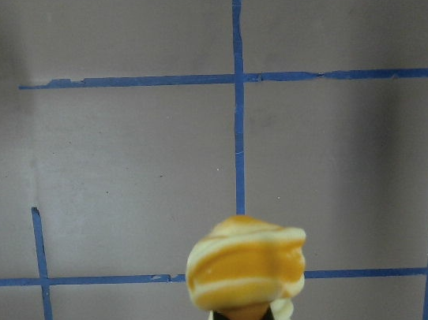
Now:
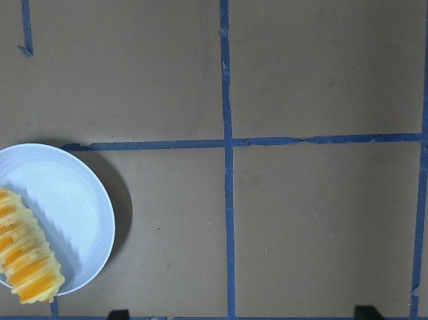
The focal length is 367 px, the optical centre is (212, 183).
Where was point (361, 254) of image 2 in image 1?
[379, 200]
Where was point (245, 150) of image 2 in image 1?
[257, 87]
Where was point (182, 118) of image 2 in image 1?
[188, 50]
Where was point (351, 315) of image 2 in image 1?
[368, 267]
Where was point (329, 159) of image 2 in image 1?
[348, 96]
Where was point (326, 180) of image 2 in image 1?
[344, 119]
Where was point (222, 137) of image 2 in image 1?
[232, 72]
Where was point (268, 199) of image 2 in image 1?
[282, 141]
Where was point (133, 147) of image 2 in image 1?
[132, 84]
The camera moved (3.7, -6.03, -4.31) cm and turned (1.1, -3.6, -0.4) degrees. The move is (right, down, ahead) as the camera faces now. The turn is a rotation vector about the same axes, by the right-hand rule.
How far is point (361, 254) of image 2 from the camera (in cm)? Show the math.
In image 1: (379, 200)
Lens distortion: small
Without the rotation = (379, 200) rotated by (-1.1, 3.6, 0.4) degrees = (408, 209)
Disparity in x = 408 - 361 = 47 px
Pixels from centre = 408 - 212 = 196 px
Depth = (focal length * move right - pixels from centre * move ahead) / disparity = (367 * 3.7 - 196 * (-4.31)) / 47 = (1357.9 - (-844.76)) / 47 = 2202.66 / 47 = 46.9 cm
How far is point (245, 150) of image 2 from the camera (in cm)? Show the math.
In image 1: (257, 87)
Lens distortion: small
Without the rotation = (257, 87) rotated by (-1.1, 3.6, 0.4) degrees = (281, 94)
Disparity in y = 94 - 150 = -56 px
Pixels from centre = 94 - 183 = -89 px
Depth = (focal length * move down - pixels from centre * move ahead) / disparity = (367 * (-6.03) - (-89) * (-4.31)) / (-56) = (-2213.01 - 383.59) / (-56) = -2596.6 / (-56) = 46.4 cm
